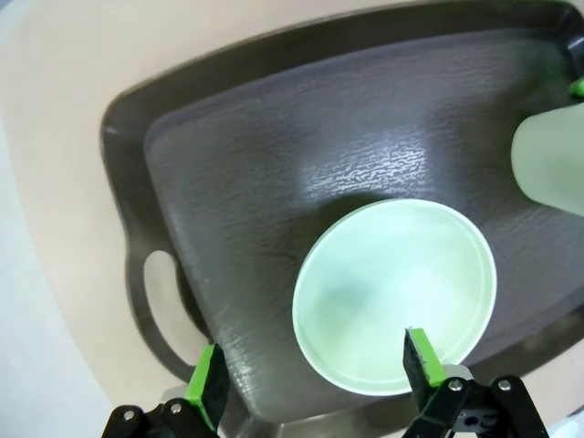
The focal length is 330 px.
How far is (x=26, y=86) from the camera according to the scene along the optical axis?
0.588ft

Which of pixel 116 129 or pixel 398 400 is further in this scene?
pixel 398 400

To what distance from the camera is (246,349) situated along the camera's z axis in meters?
0.22

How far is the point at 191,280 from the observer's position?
211 millimetres

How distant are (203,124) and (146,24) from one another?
0.291ft

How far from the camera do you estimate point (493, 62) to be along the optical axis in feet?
0.64

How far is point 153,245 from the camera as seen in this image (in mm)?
206

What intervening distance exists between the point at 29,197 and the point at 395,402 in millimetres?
326

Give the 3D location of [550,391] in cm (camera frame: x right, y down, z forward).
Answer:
(33.3, 20.7, 28.0)

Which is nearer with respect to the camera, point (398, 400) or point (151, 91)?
point (151, 91)

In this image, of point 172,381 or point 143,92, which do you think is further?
point 172,381

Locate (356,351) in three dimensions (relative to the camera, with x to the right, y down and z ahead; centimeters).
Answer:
(4.5, 8.0, 19.7)

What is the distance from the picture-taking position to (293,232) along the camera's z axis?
20.8 cm

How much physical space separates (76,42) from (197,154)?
133 mm

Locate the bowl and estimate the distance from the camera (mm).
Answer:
(394, 296), 200 mm

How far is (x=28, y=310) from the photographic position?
0.21 m

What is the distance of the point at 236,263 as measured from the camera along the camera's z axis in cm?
21.0

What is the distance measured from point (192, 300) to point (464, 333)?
0.18 m
